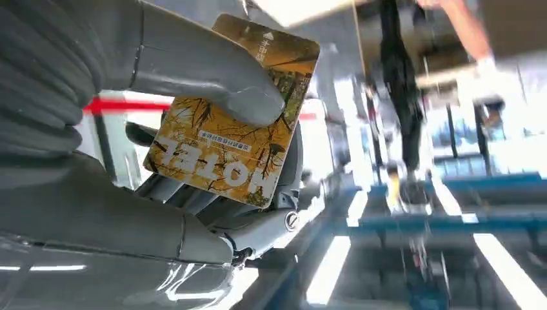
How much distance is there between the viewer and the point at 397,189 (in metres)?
1.95

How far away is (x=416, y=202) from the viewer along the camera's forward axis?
6.421 feet

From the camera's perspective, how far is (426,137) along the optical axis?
191.2 centimetres

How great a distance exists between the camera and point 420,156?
6.181 ft

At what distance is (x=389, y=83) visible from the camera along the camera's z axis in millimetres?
1902
